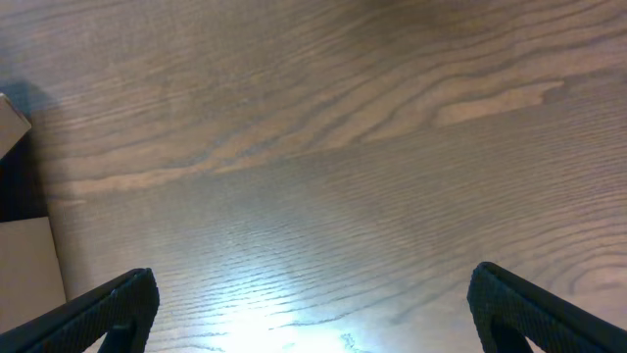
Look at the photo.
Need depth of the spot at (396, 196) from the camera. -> about 30.6 cm
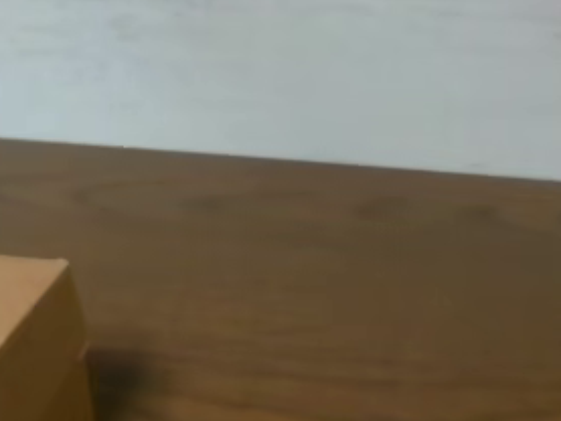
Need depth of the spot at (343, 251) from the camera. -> about 48.2 cm
